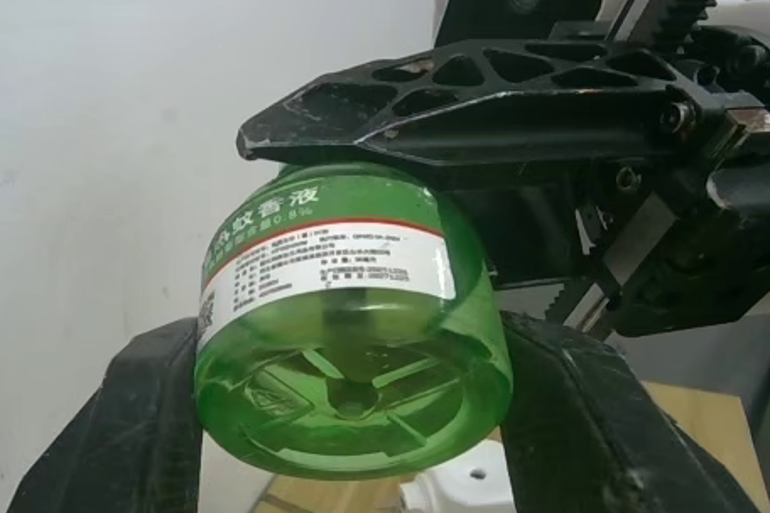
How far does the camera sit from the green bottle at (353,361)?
~0.082 m

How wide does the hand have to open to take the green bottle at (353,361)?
~0.036 m

